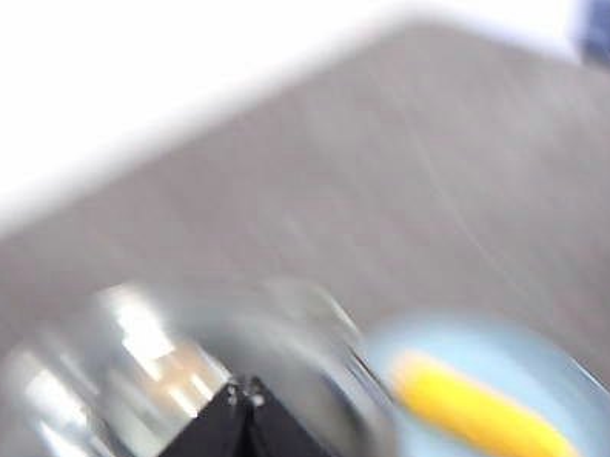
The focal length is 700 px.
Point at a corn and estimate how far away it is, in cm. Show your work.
Position in the image: (507, 431)
Endpoints: (474, 445), (501, 395)
Apparent size = sqrt((501 - 474)^2 + (445 - 395)^2) = 57 px
True size: about 4.4 cm
Distance from the camera = focal length * true size / apparent size = 700 * 4.4 / 57 = 54.0 cm
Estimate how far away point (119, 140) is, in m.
0.907
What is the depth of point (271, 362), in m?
0.482
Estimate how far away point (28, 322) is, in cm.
68.6
